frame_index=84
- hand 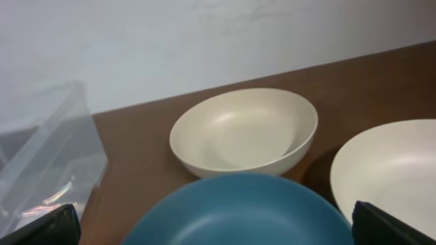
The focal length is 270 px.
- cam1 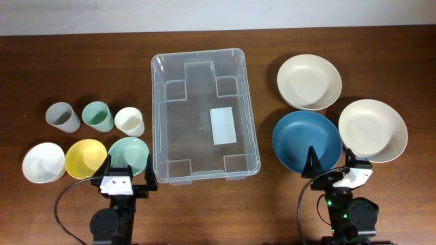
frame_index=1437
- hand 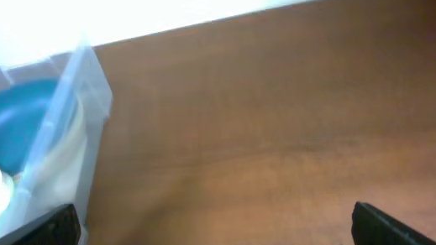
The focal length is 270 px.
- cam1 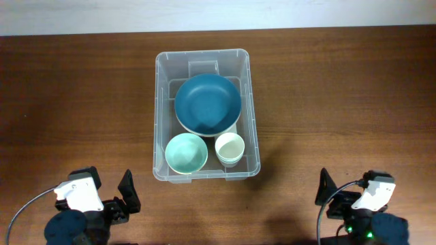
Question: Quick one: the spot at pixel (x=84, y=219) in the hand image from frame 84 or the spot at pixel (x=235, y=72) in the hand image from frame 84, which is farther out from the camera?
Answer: I think the spot at pixel (x=235, y=72) in the hand image from frame 84.

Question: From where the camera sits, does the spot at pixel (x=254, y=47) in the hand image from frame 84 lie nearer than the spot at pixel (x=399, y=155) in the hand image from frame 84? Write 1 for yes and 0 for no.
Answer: 0

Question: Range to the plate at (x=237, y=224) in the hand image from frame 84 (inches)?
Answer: It's about 11.1 inches away.

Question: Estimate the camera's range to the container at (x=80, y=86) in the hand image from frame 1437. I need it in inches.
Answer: Looks like 15.5 inches.

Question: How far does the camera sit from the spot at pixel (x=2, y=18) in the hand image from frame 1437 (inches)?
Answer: Its depth is about 23.6 inches.

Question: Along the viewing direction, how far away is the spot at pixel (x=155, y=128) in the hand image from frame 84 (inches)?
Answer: The spot at pixel (x=155, y=128) in the hand image from frame 84 sits about 20.5 inches away.

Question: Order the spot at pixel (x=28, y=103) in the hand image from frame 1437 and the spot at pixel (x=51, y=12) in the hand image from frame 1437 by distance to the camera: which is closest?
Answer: The spot at pixel (x=28, y=103) in the hand image from frame 1437 is nearer the lens.

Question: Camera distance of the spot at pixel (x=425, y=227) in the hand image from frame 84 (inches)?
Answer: Roughly 10.0 inches.

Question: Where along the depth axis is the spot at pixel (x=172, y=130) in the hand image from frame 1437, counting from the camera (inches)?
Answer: It's roughly 17.1 inches from the lens.

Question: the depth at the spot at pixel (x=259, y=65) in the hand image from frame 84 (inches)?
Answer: 24.0 inches or so.

